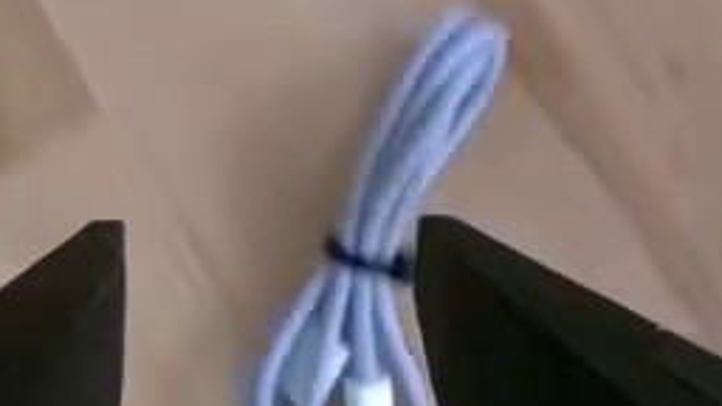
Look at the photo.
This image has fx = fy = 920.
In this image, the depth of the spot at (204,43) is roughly 19.8 centimeters.
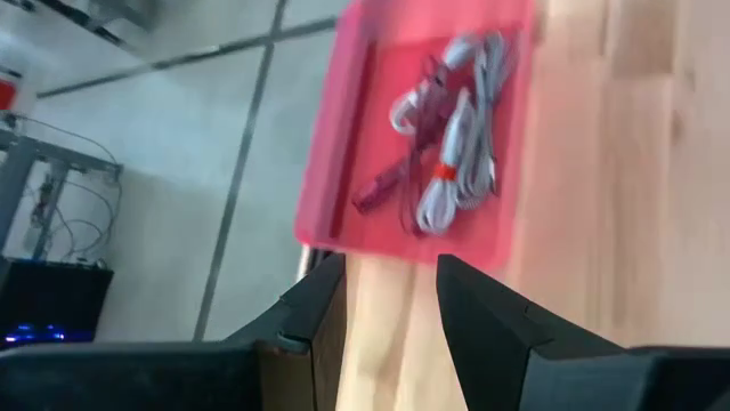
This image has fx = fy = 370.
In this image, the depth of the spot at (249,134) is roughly 185.6 centimeters.
